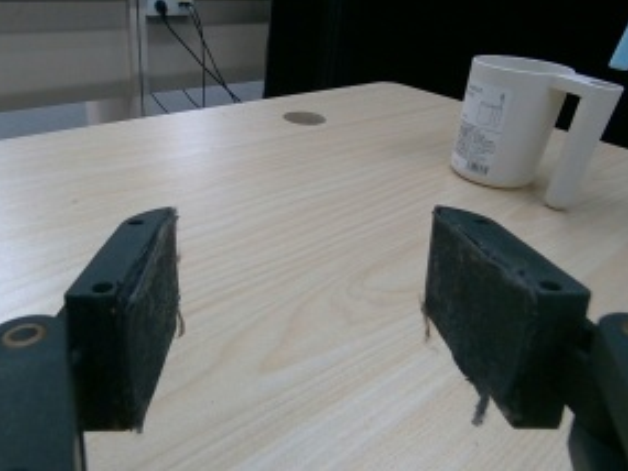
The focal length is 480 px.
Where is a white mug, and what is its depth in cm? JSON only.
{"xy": [518, 86], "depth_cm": 35.6}
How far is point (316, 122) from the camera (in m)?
0.534
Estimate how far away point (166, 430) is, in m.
0.184
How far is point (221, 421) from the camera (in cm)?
18.9
